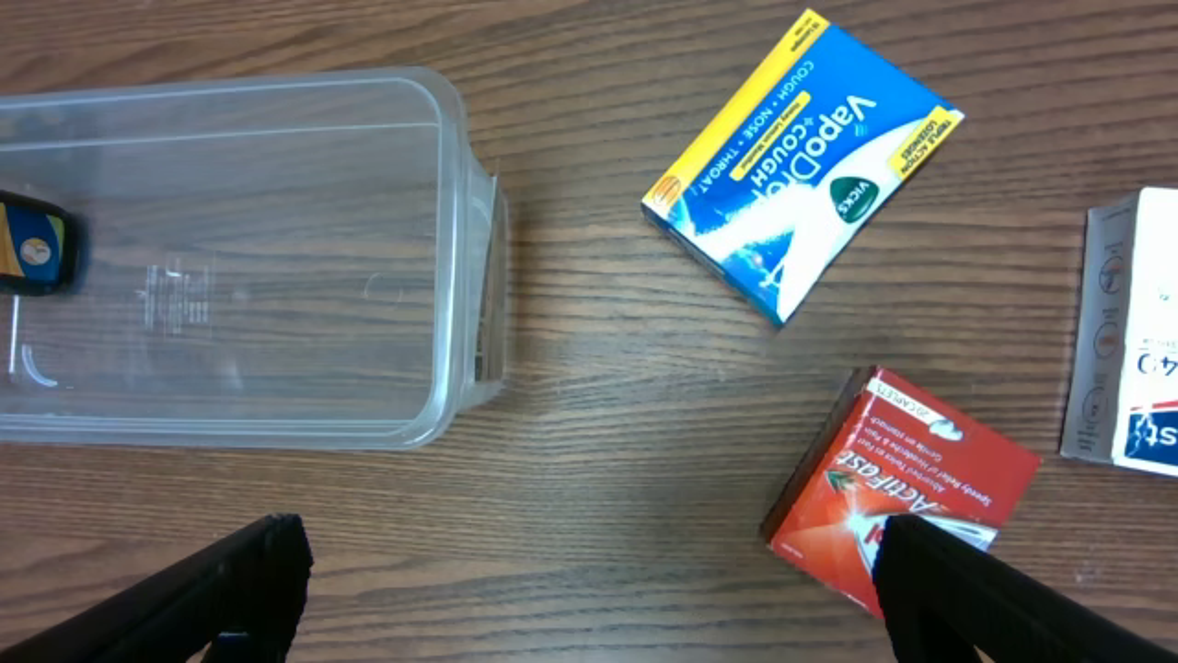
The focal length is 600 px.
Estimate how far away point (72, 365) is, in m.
0.34
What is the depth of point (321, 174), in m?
0.32
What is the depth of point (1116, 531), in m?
0.25
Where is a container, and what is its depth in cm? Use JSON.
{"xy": [277, 319], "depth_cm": 31.8}
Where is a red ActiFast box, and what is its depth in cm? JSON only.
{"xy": [902, 457], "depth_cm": 23.1}
